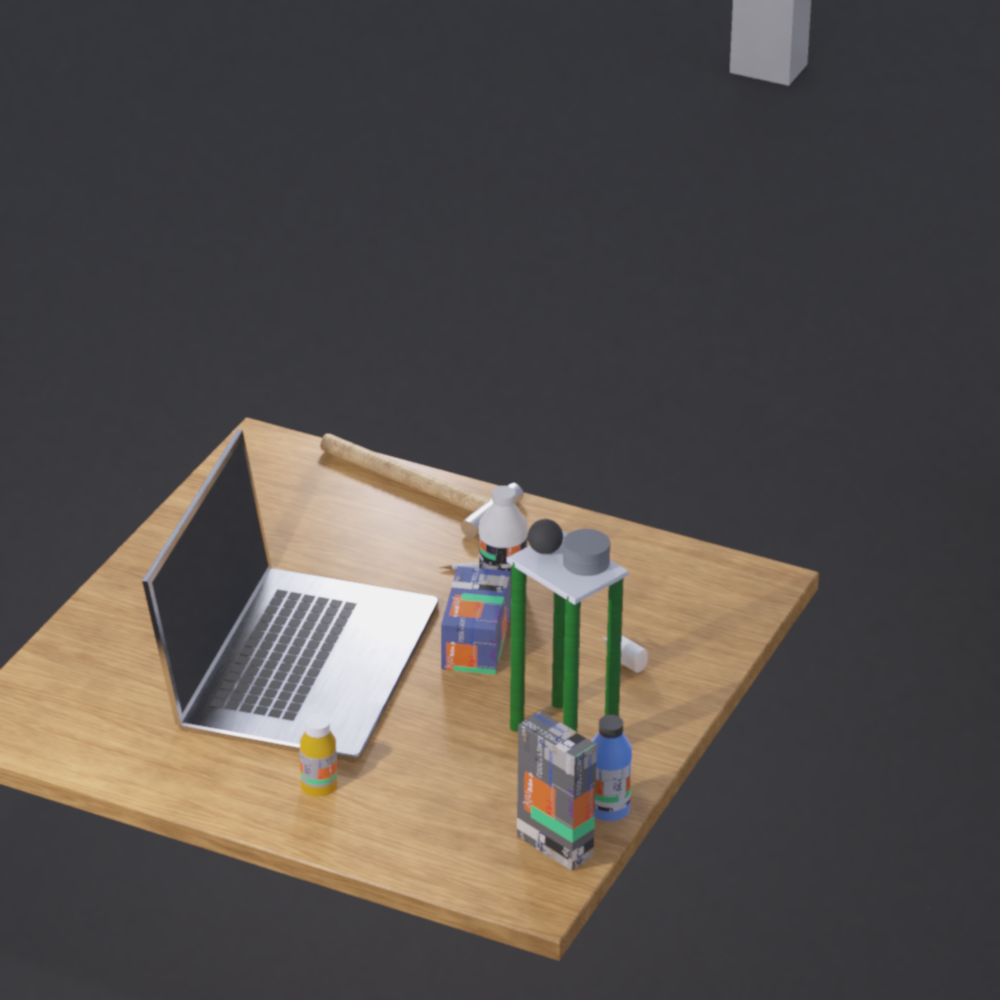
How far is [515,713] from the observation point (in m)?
4.713

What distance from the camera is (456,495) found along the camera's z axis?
5.127 metres

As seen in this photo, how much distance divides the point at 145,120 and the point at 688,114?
1088 mm

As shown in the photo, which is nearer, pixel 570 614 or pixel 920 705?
pixel 570 614

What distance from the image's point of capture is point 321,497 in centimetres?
515.9

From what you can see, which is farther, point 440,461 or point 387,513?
point 440,461

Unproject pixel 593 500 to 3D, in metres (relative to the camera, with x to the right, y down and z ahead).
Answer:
(0.160, 0.001, 6.435)

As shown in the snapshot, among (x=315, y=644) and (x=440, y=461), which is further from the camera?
(x=440, y=461)

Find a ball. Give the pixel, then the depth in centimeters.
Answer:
(545,536), 457.0 centimeters

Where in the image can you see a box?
(556, 790)

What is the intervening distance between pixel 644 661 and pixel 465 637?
0.766 ft

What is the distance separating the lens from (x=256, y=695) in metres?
4.768

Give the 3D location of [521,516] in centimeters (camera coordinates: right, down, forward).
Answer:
(2.8, 2.1, 490.1)

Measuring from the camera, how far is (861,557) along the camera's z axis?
6301mm

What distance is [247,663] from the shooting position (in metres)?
4.823

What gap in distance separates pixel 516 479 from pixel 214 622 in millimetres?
1729

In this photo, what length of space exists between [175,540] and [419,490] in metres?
0.568

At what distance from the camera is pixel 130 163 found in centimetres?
739.4

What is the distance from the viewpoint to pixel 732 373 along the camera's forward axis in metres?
6.774
